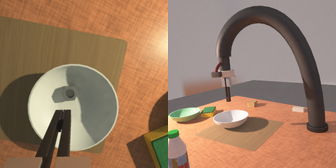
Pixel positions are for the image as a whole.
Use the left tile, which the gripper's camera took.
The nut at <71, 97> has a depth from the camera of 0.247 m.
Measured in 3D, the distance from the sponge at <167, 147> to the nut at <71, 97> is 0.247 m.
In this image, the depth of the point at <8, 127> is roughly 0.258 m.
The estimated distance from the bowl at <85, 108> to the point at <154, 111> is 0.172 m.
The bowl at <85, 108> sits 0.269 m from the camera.
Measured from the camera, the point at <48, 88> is 0.240 m away.
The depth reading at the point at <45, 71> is 0.250 m.
